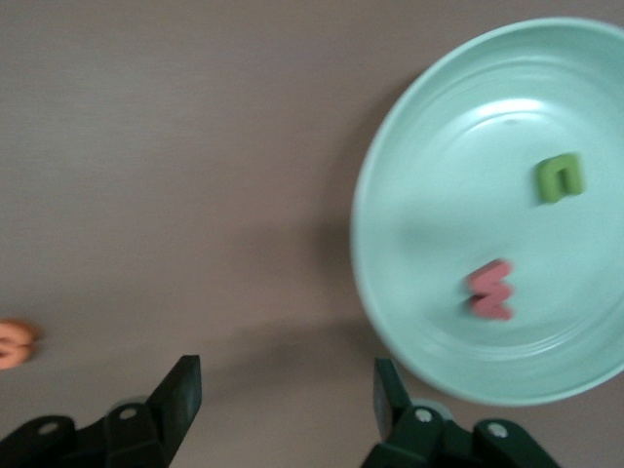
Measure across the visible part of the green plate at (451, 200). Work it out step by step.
Real size: about 19.3 cm
Edges: (487, 33), (487, 403)
Size in pixels = 403 - 33 = 370 px
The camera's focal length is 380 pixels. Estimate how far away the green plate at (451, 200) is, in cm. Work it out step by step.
Depth = focal length * real size / size in pixels = 380 * 19.3 / 370 = 19.8 cm
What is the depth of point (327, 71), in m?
0.196
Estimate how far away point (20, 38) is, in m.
0.182
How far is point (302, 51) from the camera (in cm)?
19.3
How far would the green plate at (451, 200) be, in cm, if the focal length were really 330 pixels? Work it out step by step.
Depth = focal length * real size / size in pixels = 330 * 19.3 / 370 = 17.2 cm
